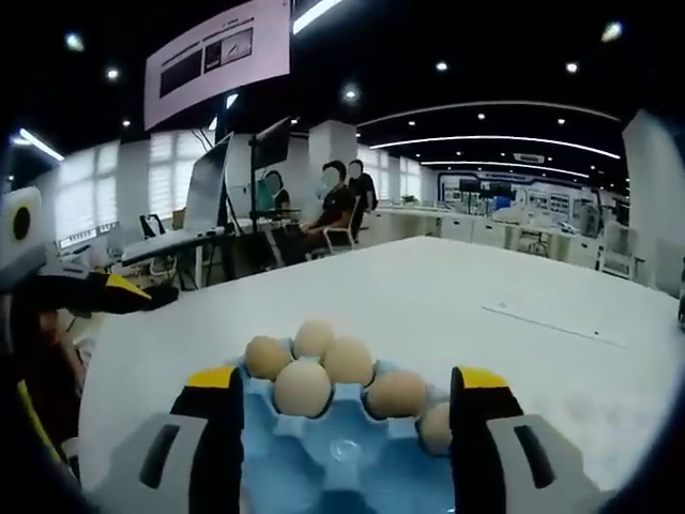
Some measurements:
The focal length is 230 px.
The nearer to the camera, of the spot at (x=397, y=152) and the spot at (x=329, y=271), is the spot at (x=329, y=271).
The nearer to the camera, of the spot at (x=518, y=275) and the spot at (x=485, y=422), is the spot at (x=485, y=422).
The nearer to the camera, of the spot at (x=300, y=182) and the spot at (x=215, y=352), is the spot at (x=215, y=352).
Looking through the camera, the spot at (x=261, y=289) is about 43.6 cm away.
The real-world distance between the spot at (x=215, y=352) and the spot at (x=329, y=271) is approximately 34.7 cm.
